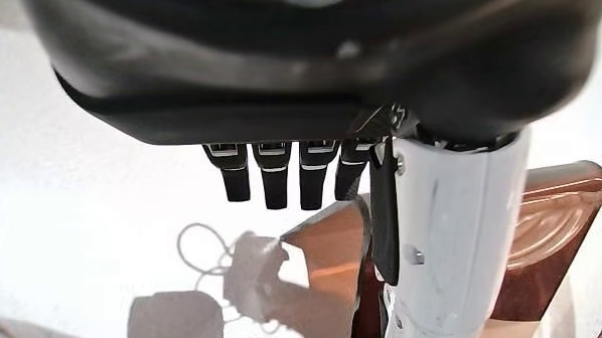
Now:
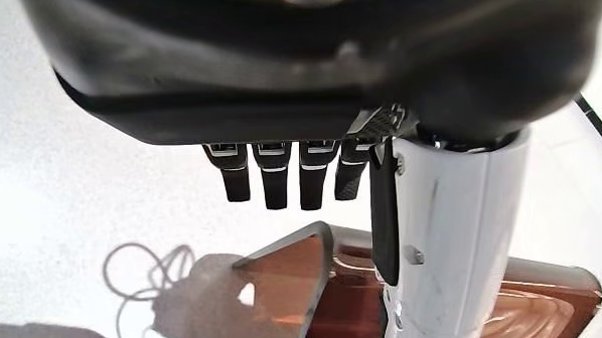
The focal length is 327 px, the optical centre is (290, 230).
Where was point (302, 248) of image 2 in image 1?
[340, 214]
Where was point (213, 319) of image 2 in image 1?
[277, 283]
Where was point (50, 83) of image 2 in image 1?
[75, 123]
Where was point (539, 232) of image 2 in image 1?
[561, 118]
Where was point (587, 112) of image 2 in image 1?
out of view
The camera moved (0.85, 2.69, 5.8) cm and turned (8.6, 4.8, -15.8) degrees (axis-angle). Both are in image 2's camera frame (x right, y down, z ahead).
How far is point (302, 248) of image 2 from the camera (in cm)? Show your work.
In image 1: (340, 214)
Lens distortion: small
With the camera's turn undone = (340, 214) rotated by (-8.6, -4.8, 15.8) degrees = (309, 273)
Parallax in y = 273 - 248 = 25 px
Pixels from centre = 273 - 230 = 43 px
Depth = (focal length * move down - pixels from centre * move ahead) / parallax = (327 * 2.69 - 43 * 5.8) / 25 = (879.63 - 249.4) / 25 = 630.23 / 25 = 25.2 cm
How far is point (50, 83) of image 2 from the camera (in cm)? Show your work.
In image 1: (75, 123)
Lens distortion: small
With the camera's turn undone = (75, 123) rotated by (-8.6, -4.8, 15.8) degrees = (78, 113)
Parallax in y = 113 - 83 = 30 px
Pixels from centre = 113 - 230 = -117 px
Depth = (focal length * move down - pixels from centre * move ahead) / parallax = (327 * 2.69 - (-117) * 5.8) / 30 = (879.63 - (-678.6)) / 30 = 1558.23 / 30 = 51.9 cm
